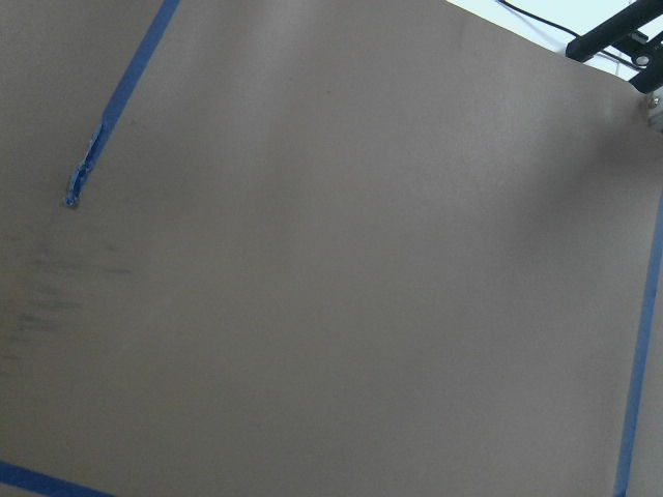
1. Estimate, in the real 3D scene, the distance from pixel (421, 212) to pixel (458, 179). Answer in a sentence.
The distance from pixel (421, 212) to pixel (458, 179) is 4.0 cm.
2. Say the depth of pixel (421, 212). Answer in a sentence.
Pixel (421, 212) lies at roughly 33.3 cm from the camera.
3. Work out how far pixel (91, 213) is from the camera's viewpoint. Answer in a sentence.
The distance from the camera to pixel (91, 213) is 28.8 cm.
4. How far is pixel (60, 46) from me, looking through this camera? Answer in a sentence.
The depth of pixel (60, 46) is 30.5 cm.
